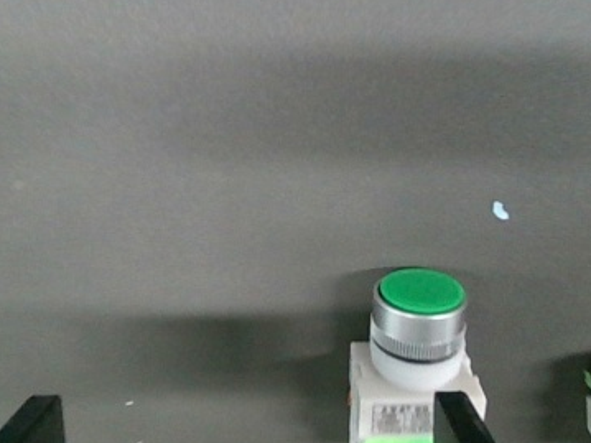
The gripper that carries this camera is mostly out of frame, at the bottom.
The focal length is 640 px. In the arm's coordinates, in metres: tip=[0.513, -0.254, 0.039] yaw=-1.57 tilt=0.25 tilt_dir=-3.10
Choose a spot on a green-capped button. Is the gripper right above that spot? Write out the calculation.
Green-capped button: at (415, 290)
Where the gripper would land: (257, 340)
Offset right in the picture ≈ 0.047 m
Offset up in the picture ≈ 0.024 m
Picture right, in the arm's axes = (cos(yaw), sin(yaw)) = (cos(-1.57), sin(-1.57)) = (0.001, -1.000)
Picture up, in the arm's axes = (-sin(yaw), cos(yaw)) = (1.000, 0.001)
Move = offset right · picture right + offset up · picture up = 0.047 · (0.001, -1.000) + 0.024 · (1.000, 0.001) = (0.024, -0.047) m
Goal = tip + move = (0.513, -0.254) + (0.024, -0.047) = (0.537, -0.301) m
Length of the move = √(0.024² + (-0.047)²) = 0.053 m
Lined up (within 0.02 m)? 0.053 ≥ 0.02, so no
